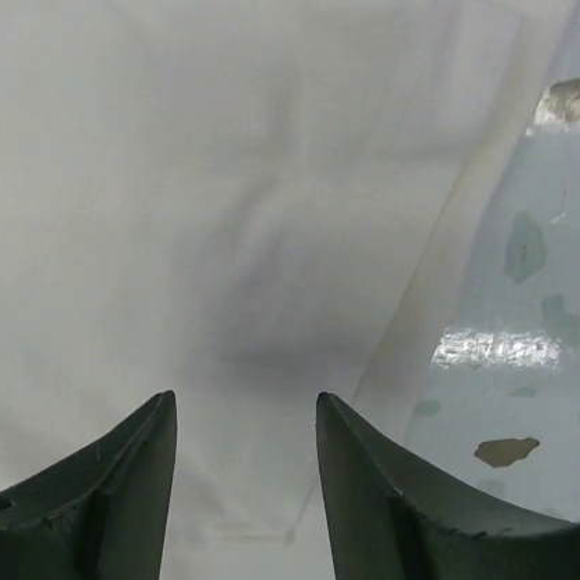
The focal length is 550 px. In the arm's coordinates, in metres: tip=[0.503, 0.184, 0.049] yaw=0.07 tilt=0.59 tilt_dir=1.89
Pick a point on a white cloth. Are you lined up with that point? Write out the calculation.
White cloth: at (78, 207)
Going straight down, the gripper lands at: (263, 363)
Gap right in the image ≈ -0.059 m
Gap up in the image ≈ 0.050 m
Image right, in the arm's axes = (cos(yaw), sin(yaw)) = (cos(0.07), sin(0.07)) = (0.998, 0.070)
Image up, in the arm's axes = (-sin(yaw), cos(yaw)) = (-0.070, 0.998)
Move = gap right * image right + gap up * image up = -0.059 * (0.998, 0.070) + 0.050 * (-0.070, 0.998) = (-0.062, 0.046) m
Target = tip + move = (0.503, 0.184) + (-0.062, 0.046) = (0.441, 0.230) m
Distance to move = sqrt((-0.062)^2 + 0.046^2) = 0.077 m
Lined up (within 0.02 m)? 0.077 >= 0.02, so no
